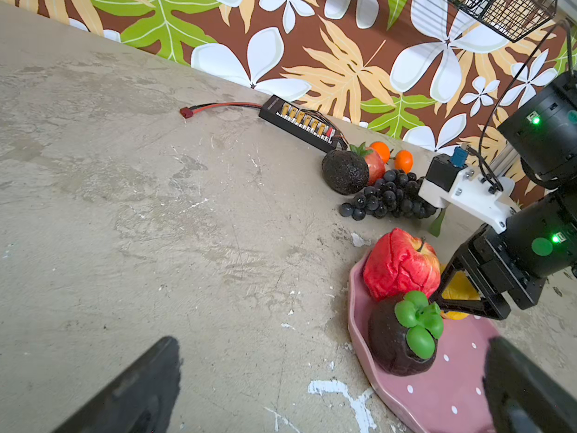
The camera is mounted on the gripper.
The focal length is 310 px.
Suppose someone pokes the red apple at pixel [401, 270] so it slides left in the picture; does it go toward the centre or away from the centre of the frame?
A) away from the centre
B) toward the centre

B) toward the centre

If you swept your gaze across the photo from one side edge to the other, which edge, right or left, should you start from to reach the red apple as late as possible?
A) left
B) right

A) left

